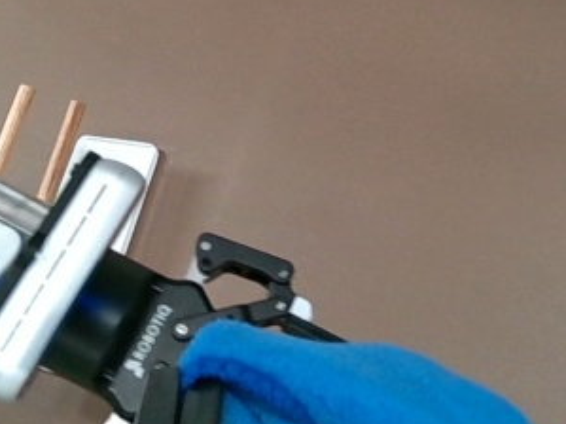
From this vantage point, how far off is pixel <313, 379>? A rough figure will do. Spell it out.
One hundred fifty-four millimetres
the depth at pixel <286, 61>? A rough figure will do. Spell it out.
Seven hundred thirty-nine millimetres
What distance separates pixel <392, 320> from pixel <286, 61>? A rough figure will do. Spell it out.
Two hundred eighty-six millimetres
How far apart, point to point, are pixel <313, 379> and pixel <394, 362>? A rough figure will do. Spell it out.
Twenty-two millimetres
